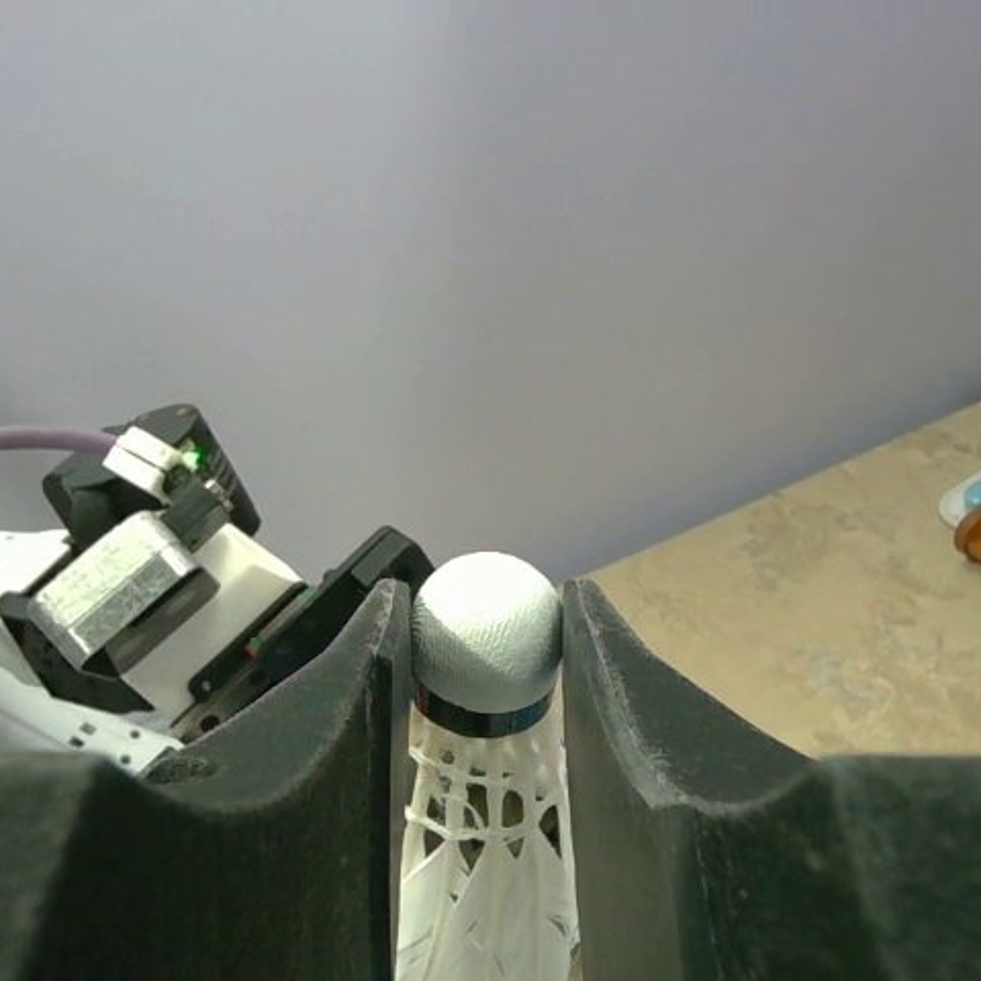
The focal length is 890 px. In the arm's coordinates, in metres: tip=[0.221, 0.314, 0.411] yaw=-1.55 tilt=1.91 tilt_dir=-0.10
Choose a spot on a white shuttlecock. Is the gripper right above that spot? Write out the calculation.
White shuttlecock: at (485, 898)
Going straight down, the gripper lands at: (489, 595)
Error right in the image ~ -0.018 m
Error up in the image ~ -0.021 m
Image right, in the arm's axes = (cos(yaw), sin(yaw)) = (cos(-1.55), sin(-1.55)) = (0.021, -1.000)
Image up, in the arm's axes = (-sin(yaw), cos(yaw)) = (1.000, 0.021)
Move = error right * image right + error up * image up = -0.018 * (0.021, -1.000) + (-0.021) * (1.000, 0.021) = (-0.021, 0.018) m
Goal = tip + move = (0.221, 0.314) + (-0.021, 0.018) = (0.200, 0.332) m
Length of the move = sqrt((-0.021)**2 + 0.018**2) = 0.028 m
Lined up (within 0.02 m)? 0.028 >= 0.02, so no
